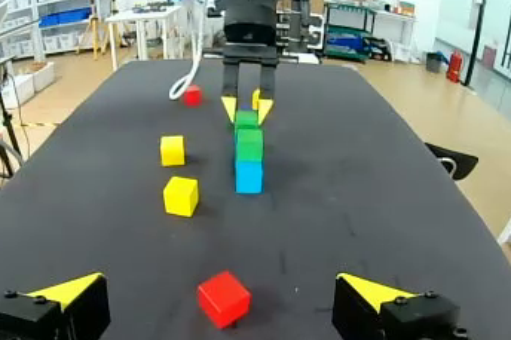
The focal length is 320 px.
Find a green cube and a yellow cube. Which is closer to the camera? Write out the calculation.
Green cube: pixel (250, 135), depth ≈ 37.8 cm
Yellow cube: pixel (181, 193), depth ≈ 33.2 cm
Compare the depths: 33.2 < 37.8
Answer: yellow cube
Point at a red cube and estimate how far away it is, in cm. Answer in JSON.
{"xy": [225, 297], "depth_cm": 22.7}
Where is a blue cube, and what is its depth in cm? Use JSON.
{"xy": [247, 171], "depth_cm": 37.1}
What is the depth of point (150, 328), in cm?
23.0
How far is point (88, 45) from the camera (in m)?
4.08
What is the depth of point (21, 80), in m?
2.61
